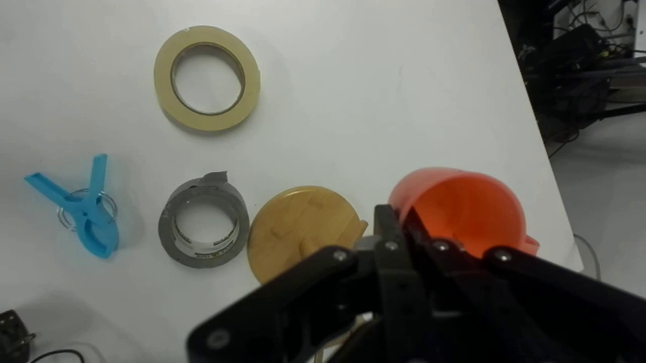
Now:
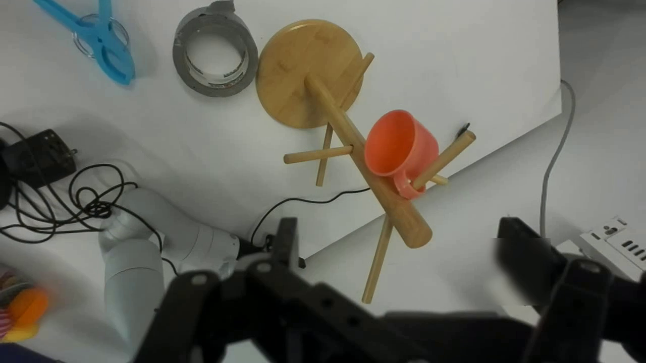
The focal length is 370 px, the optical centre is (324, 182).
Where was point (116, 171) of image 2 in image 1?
[78, 358]
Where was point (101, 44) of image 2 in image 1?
[86, 217]
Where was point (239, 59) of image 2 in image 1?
[231, 226]
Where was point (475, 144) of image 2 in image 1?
hidden
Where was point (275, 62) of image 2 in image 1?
[267, 229]
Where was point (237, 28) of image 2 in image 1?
[229, 198]
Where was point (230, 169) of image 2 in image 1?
hidden
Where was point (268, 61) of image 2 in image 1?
[260, 228]
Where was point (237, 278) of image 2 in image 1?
on the gripper
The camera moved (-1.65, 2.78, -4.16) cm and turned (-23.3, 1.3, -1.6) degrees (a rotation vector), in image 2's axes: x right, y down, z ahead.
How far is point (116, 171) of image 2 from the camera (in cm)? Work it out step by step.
In image 1: (78, 358)
Lens distortion: small
With the camera's turn undone = (78, 358) rotated by (23.3, -1.3, 1.6) degrees = (87, 191)
Parallax in x = 87 - 116 = -29 px
Pixels from centre = 87 - 324 = -237 px
Depth = (focal length × move right - pixels from centre × move ahead) / parallax = (370 × (-1.65) - (-237) × (-4.16)) / (-29) = (-610.5 - 985.92) / (-29) = -1596.42 / (-29) = 55.0 cm
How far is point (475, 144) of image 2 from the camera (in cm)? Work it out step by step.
In image 1: hidden, so can't triangulate
Depth ≈ 73.7 cm
